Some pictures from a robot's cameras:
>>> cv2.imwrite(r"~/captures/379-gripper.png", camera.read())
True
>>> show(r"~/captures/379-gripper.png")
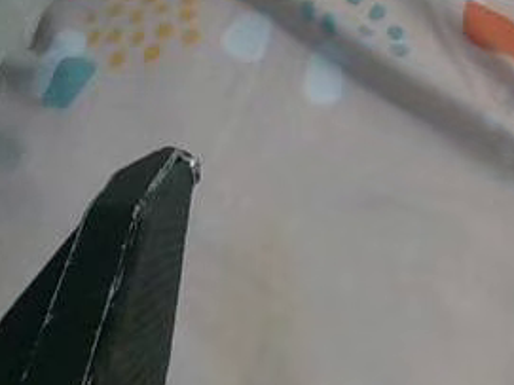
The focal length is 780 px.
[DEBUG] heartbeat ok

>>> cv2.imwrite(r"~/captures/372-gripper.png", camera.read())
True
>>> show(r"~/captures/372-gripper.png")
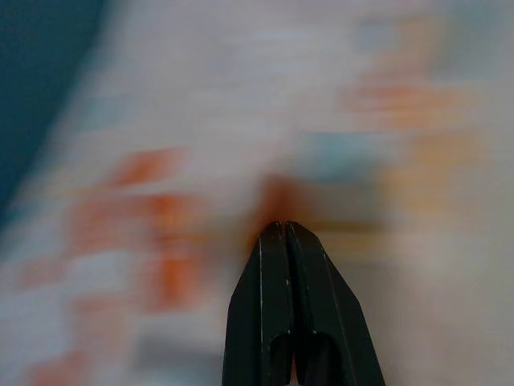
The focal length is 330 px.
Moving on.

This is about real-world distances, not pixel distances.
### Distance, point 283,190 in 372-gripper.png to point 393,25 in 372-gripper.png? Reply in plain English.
They're about 82 millimeters apart.

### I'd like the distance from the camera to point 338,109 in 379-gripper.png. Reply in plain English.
269 millimeters from the camera.

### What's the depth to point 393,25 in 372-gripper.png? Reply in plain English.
Estimated at 129 millimeters.

